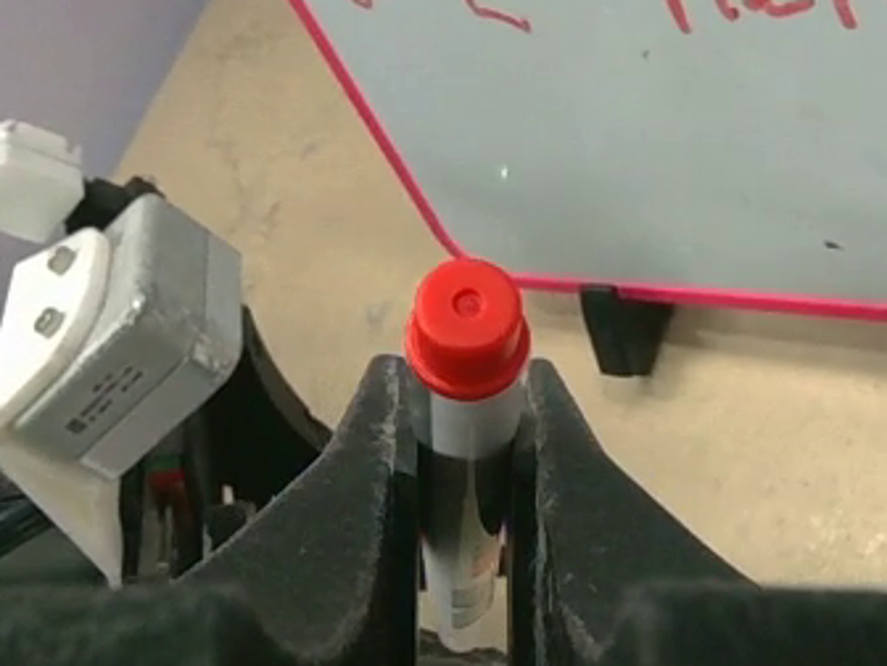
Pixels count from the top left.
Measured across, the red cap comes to 1.1 cm.
